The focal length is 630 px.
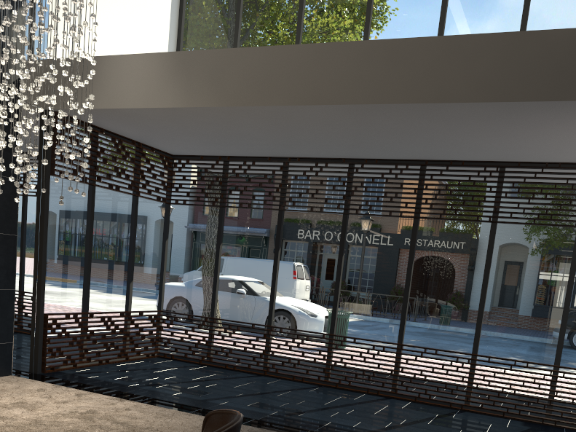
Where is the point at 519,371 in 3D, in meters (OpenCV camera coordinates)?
(2.57, 1.69, 6.83)

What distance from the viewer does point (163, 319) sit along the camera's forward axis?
8.72m

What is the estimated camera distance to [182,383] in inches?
274

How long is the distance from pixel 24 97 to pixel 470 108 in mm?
3591

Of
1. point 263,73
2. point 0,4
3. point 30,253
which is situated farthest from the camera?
point 30,253

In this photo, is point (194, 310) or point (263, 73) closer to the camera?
point (263, 73)

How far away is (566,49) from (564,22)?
2.56m

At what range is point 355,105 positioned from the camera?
5618 mm

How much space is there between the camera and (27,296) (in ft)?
21.8

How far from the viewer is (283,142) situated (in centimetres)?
739

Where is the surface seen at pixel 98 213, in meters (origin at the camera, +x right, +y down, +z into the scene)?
(-2.27, -0.03, 7.69)

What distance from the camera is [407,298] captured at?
748cm

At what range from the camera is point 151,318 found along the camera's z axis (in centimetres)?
854

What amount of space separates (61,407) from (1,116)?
7.88 feet

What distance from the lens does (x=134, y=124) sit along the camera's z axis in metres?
7.21

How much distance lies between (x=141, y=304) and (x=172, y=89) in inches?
131

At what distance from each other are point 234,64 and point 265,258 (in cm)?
290

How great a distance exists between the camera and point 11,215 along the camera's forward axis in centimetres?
648

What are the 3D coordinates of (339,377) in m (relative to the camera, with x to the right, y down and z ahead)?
(0.66, 2.00, 7.70)

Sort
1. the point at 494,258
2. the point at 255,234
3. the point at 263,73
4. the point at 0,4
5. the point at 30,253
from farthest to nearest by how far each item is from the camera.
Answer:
the point at 255,234 → the point at 494,258 → the point at 30,253 → the point at 263,73 → the point at 0,4

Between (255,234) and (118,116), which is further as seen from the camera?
(255,234)

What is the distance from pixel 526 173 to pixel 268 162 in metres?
3.12
